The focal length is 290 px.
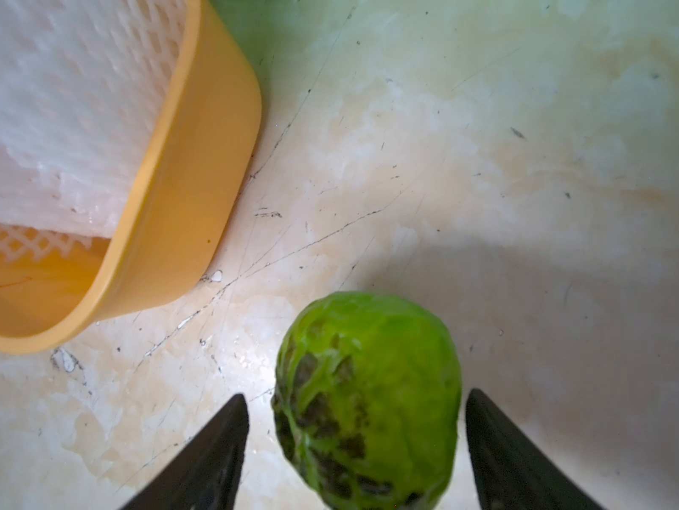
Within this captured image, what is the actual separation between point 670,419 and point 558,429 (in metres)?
0.041

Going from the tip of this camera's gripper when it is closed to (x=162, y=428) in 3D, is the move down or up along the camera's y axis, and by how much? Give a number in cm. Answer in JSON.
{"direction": "down", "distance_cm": 4.3}

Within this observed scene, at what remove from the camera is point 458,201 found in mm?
136

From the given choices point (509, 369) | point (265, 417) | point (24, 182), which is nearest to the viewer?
point (24, 182)

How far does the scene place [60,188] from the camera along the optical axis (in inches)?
4.31

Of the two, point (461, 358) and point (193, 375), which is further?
point (193, 375)

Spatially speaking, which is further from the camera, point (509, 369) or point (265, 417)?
point (265, 417)

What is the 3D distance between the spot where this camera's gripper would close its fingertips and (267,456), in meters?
0.086

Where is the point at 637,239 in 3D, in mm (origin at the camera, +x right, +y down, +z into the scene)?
(128, -6, 117)

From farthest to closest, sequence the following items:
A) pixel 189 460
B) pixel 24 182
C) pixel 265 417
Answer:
pixel 265 417 > pixel 24 182 > pixel 189 460

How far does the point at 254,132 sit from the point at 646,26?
0.188m

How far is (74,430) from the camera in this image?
0.608 feet

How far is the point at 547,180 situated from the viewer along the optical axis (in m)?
0.127

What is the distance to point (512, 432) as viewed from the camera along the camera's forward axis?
76mm

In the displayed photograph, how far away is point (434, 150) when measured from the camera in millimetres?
140

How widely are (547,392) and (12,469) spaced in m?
0.318

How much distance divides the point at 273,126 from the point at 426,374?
143mm

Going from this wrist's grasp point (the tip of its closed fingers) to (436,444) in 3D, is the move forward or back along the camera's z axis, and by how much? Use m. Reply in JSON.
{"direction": "back", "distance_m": 0.019}

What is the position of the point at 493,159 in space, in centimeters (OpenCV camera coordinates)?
(7.4, -4.3, 13.3)

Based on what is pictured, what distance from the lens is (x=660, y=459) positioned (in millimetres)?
111

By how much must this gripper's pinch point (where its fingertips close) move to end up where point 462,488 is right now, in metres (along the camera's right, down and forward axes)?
(0.051, 0.050, 0.033)

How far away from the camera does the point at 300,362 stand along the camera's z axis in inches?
3.39

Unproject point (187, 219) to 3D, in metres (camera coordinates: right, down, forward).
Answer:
(-0.063, -0.014, 0.122)

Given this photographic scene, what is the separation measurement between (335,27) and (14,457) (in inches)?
12.55

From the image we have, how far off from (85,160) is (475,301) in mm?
165

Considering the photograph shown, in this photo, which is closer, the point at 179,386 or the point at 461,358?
the point at 461,358

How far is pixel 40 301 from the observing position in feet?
0.427
